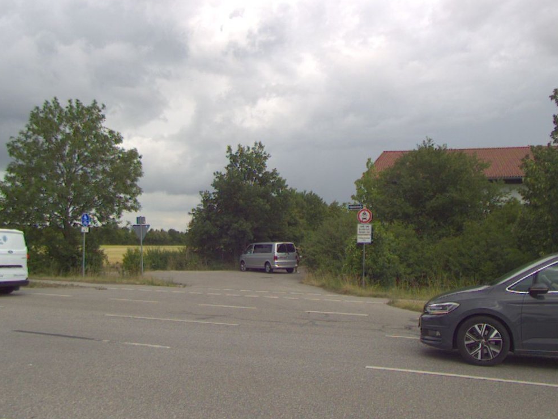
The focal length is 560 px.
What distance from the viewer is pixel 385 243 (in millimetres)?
24566

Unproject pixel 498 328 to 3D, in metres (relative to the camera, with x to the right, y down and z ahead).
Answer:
(2.89, 1.52, 7.48)

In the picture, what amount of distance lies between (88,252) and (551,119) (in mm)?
21126

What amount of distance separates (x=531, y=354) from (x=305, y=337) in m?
3.40

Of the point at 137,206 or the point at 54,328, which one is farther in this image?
the point at 137,206

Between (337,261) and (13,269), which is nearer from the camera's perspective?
(13,269)

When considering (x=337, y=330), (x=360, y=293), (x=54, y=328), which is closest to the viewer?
(x=54, y=328)

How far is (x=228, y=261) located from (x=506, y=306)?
114ft

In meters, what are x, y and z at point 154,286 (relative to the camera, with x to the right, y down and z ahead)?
(-4.52, 2.68, 19.96)

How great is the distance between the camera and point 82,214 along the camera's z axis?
25.1 metres

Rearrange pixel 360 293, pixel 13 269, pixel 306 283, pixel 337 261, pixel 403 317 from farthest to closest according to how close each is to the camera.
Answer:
pixel 337 261 → pixel 306 283 → pixel 360 293 → pixel 13 269 → pixel 403 317

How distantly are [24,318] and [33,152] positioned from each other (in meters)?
17.8

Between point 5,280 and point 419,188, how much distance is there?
68.6ft

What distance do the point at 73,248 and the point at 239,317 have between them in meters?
17.4

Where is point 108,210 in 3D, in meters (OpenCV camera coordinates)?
(-8.30, 0.03, 26.67)

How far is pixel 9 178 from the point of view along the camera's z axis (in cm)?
2641

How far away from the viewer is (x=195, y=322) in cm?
1070

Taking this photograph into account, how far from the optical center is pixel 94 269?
2777 centimetres

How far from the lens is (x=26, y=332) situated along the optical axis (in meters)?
8.69

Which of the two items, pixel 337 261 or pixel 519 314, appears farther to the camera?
pixel 337 261

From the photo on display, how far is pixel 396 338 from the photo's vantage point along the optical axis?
9.55 meters

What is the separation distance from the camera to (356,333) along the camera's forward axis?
9.98 metres

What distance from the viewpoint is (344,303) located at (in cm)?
1562
